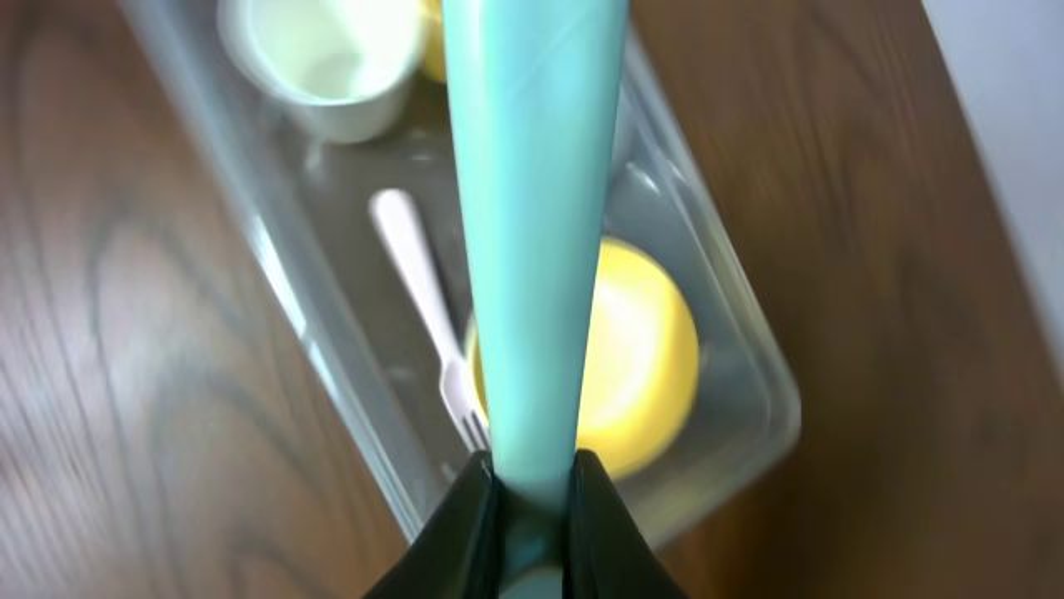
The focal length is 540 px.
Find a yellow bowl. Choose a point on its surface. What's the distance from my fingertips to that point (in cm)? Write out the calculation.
Where the fingertips would meet: at (526, 495), depth ≈ 9.5 cm
Yellow bowl: at (640, 366), depth ≈ 27.9 cm
Ahead = object depth − fingertip depth = 27.9 − 9.5 = 18.4 cm
Right of the fingertips ≈ 5.9 cm
Down from the fingertips ≈ 0.1 cm
Straight-line distance = √(ahead² + right² + down²) = √(18.4² + 5.9² + 0.1²) = 19.3 cm
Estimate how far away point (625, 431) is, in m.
0.28
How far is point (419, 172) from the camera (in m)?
0.32
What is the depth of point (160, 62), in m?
0.30
